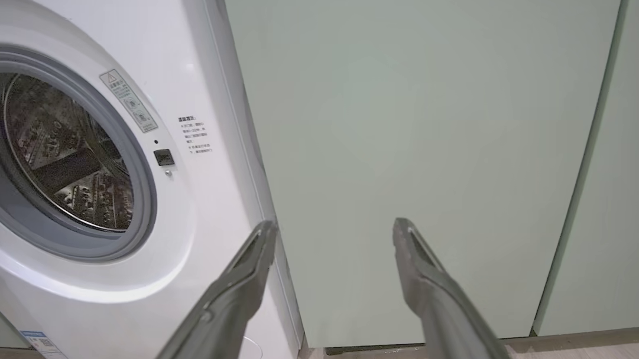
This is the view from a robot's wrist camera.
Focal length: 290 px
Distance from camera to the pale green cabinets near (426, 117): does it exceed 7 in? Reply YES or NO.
YES

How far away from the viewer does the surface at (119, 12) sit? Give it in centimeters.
Around 31.6 cm.

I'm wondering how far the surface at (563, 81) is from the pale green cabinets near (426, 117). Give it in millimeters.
Around 165 mm.

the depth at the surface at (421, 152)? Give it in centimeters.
Maybe 37.0 cm.

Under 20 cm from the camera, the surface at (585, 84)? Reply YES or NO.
NO

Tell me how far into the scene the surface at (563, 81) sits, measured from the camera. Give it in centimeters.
32.2 cm.

